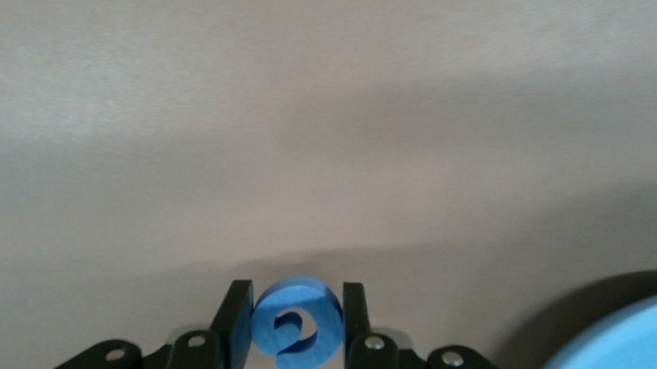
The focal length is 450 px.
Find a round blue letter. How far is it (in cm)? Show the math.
Pixel: (298, 329)
Edge pixels: (261, 351), (336, 297)
Size in pixels = √((336 - 261)² + (351 - 297)²) = 92 px
Real size ≈ 3.1 cm
Distance = focal length · real size / size in pixels = 450 · 3.1 / 92 = 15.2 cm
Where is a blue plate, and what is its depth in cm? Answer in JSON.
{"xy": [632, 360], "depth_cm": 18.7}
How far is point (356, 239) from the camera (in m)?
0.190
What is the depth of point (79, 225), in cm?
19.1
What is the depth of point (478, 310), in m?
0.194
